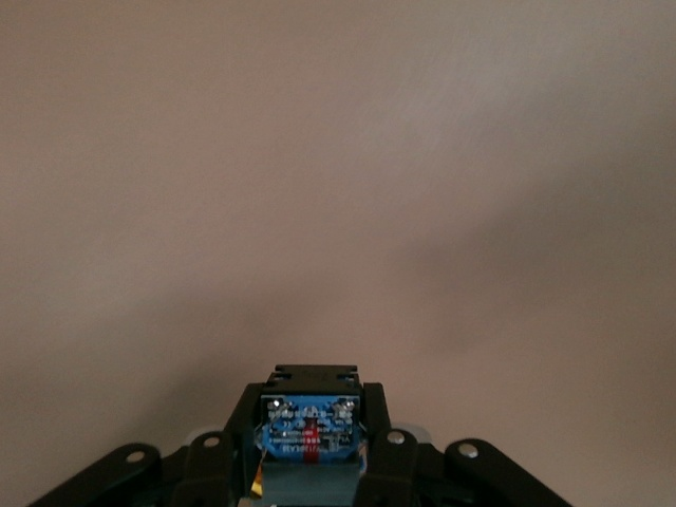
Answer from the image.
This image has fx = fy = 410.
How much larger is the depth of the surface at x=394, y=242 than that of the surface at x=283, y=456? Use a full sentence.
The depth offset of the surface at x=394, y=242 relative to the surface at x=283, y=456 is 7 in.
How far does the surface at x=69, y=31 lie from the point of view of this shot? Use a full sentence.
The distance between the lens and the surface at x=69, y=31 is 11 in.
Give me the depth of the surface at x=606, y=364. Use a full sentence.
In this image, the depth of the surface at x=606, y=364 is roughly 13 in.
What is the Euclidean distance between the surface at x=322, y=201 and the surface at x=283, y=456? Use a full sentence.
The straight-line distance between the surface at x=322, y=201 and the surface at x=283, y=456 is 8 in.
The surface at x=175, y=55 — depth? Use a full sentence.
Seen from the camera, the surface at x=175, y=55 lies at a depth of 11 in.
